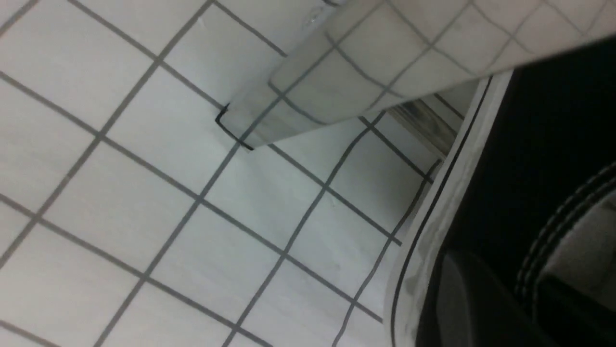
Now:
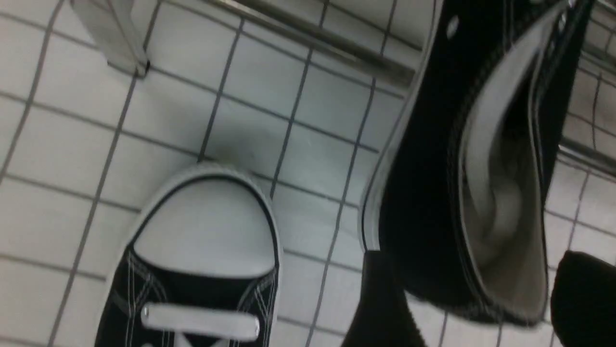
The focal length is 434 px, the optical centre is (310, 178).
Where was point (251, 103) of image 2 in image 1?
[357, 204]
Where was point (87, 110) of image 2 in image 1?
[169, 162]
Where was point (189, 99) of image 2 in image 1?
[291, 181]
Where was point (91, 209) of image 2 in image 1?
[131, 292]
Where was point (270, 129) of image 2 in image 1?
[367, 240]
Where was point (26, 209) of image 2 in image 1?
[46, 272]
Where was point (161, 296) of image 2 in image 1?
out of view
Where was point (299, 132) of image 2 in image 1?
[396, 253]
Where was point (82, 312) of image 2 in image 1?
out of view
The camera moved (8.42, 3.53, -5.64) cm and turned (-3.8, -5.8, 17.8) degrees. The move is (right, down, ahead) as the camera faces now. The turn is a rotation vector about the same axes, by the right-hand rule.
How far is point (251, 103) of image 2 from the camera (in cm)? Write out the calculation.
In image 1: (357, 204)
Lens distortion: small
Without the rotation = (357, 204) rotated by (3.8, 5.8, -17.8) degrees = (403, 153)
Shift in x = 403 - 251 = 152 px
Pixels from centre = 403 - 310 = 93 px
Depth = (focal length * move right - pixels from centre * move ahead) / shift = (434 * 8.42 - 93 * (-5.64)) / 152 = (3654.28 - (-524.52)) / 152 = 4178.8 / 152 = 27.5 cm
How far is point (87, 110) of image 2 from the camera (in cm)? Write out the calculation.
In image 1: (169, 162)
Lens distortion: small
Without the rotation = (169, 162) rotated by (3.8, 5.8, -17.8) degrees = (213, 171)
Shift in x = 213 - 87 = 126 px
Pixels from centre = 213 - 310 = -97 px
Depth = (focal length * move right - pixels from centre * move ahead) / shift = (434 * 8.42 - (-97) * (-5.64)) / 126 = (3654.28 - 547.08) / 126 = 3107.2 / 126 = 24.7 cm
